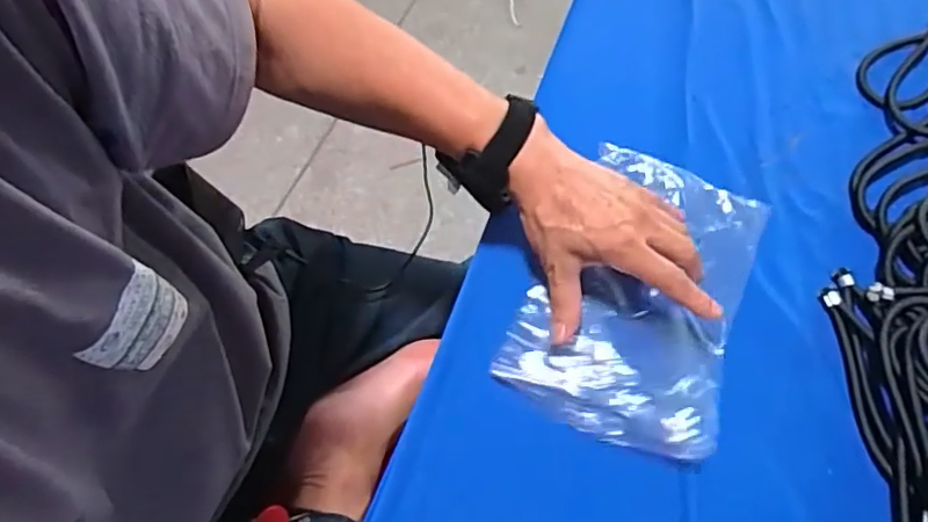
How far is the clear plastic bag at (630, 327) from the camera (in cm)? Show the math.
Edges: (700, 177), (589, 435)
Real size ≈ 21.7 cm
Apparent size = √((700 − 589)² + (435 − 177)²) = 281 px
Focal length ≈ 650 px
Distance from the camera = focal length × real size / apparent size = 650 × 21.7 / 281 = 50.2 cm
